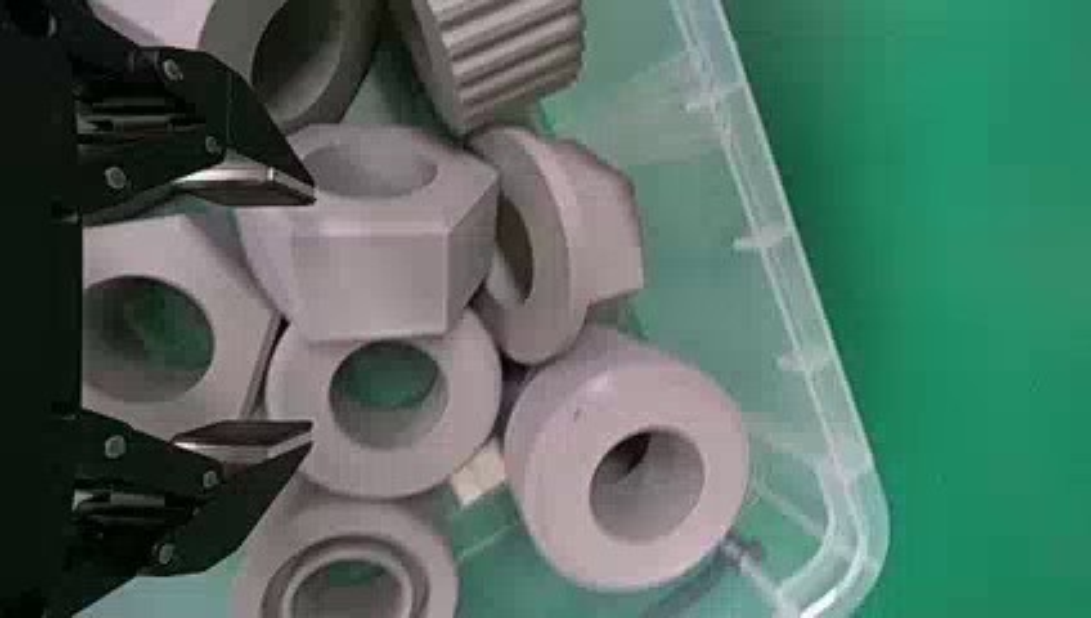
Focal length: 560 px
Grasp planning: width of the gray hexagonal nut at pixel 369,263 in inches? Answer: 3.6
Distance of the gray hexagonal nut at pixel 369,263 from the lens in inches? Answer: 7.3
